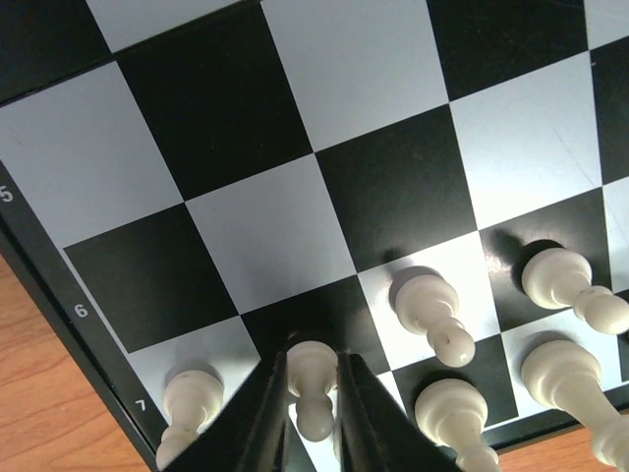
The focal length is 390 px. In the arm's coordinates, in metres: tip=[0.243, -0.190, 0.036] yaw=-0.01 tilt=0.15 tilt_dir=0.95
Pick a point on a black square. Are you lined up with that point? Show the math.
Black square: pixel (324, 315)
Where the gripper would land: (313, 376)
Offset right in the image ~ 0.004 m
Offset up in the image ~ 0.012 m
Image right, in the arm's axes = (cos(yaw), sin(yaw)) = (cos(-0.01), sin(-0.01)) = (1.000, -0.010)
Image up, in the arm's axes = (-sin(yaw), cos(yaw)) = (0.010, 1.000)
Move = offset right * image right + offset up * image up = 0.004 * (1.000, -0.010) + 0.012 * (0.010, 1.000) = (0.004, 0.012) m
Goal = tip + move = (0.243, -0.190) + (0.004, 0.012) = (0.247, -0.178) m
Distance to move = sqrt(0.004**2 + 0.012**2) = 0.013 m
Lined up (within 0.02 m)? 0.013 < 0.02, so yes
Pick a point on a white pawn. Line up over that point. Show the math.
White pawn: pixel (313, 379)
Where the gripper would land: (313, 376)
Offset right in the image ~ 0.000 m
Offset up in the image ~ 0.002 m
Image right, in the arm's axes = (cos(yaw), sin(yaw)) = (cos(-0.01), sin(-0.01)) = (1.000, -0.010)
Image up, in the arm's axes = (-sin(yaw), cos(yaw)) = (0.010, 1.000)
Move = offset right * image right + offset up * image up = 0.000 * (1.000, -0.010) + 0.002 * (0.010, 1.000) = (0.000, 0.002) m
Goal = tip + move = (0.243, -0.190) + (0.000, 0.002) = (0.243, -0.188) m
Distance to move = sqrt(0.000**2 + 0.002**2) = 0.002 m
Lined up before moving (within 0.02 m)? 0.002 < 0.02, so yes
